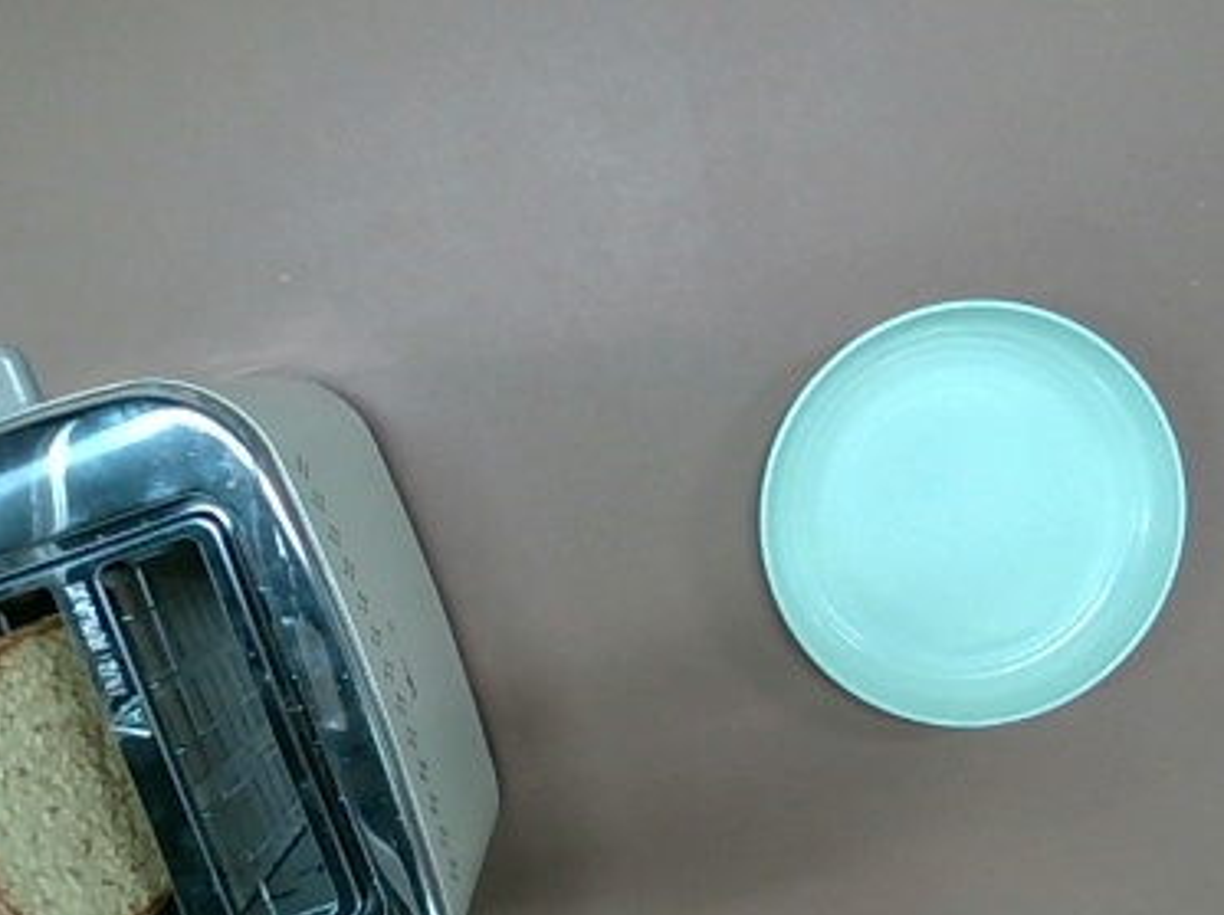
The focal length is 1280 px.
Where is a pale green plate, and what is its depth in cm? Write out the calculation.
Location: (976, 477)
Edges: (762, 514), (1182, 514)
Size in the image = 1182 - 762 = 420 px
Real size ≈ 19.7 cm
Distance = focal length * real size / size in the image = 1280 * 19.7 / 420 = 60.0 cm
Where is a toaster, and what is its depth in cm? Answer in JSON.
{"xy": [218, 542], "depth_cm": 42.0}
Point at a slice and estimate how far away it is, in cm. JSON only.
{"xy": [21, 808], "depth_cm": 40.1}
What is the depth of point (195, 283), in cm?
58.8
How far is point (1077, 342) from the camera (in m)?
0.584
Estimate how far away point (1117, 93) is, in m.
0.588
